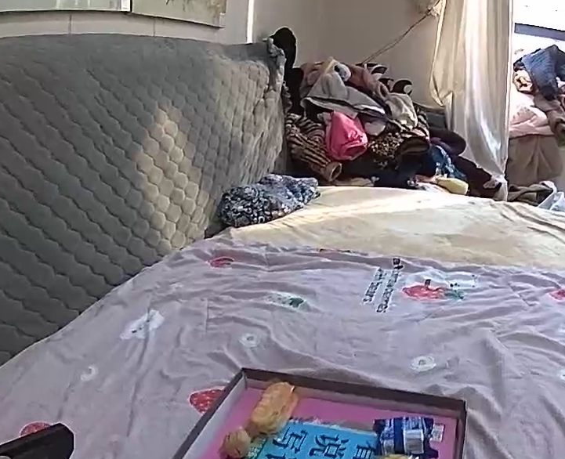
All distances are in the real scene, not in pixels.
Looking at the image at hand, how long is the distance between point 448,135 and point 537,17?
61.55 inches

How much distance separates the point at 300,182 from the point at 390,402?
123.9 centimetres

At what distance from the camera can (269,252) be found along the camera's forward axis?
111.0 centimetres

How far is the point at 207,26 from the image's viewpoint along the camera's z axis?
1826 mm

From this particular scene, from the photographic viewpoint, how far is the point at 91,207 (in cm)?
104.6

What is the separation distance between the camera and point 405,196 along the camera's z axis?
66.91 inches

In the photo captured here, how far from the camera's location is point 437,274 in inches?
37.48

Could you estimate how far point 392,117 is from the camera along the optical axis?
83.26 inches

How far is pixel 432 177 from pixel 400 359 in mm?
1515

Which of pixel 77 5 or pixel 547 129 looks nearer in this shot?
pixel 77 5

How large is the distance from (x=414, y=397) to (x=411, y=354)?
12.5 centimetres

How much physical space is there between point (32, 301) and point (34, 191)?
21.4cm

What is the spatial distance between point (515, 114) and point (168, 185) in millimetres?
2031

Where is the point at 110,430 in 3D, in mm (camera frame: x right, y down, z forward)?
(-240, 243, 571)

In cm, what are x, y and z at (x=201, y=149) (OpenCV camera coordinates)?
(-25.3, -24.7, 145.6)

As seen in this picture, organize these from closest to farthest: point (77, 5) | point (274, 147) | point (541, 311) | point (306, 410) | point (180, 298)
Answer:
point (306, 410), point (541, 311), point (180, 298), point (77, 5), point (274, 147)

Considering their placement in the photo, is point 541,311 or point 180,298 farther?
point 180,298

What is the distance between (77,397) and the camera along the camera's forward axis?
641 mm

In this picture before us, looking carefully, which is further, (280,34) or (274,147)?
(280,34)

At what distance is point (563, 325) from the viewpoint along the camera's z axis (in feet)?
2.328

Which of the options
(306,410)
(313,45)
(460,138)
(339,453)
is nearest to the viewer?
(339,453)

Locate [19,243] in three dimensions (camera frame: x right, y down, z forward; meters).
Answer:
(-0.525, -0.005, 0.856)

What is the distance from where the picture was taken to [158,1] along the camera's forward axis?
1.515 metres
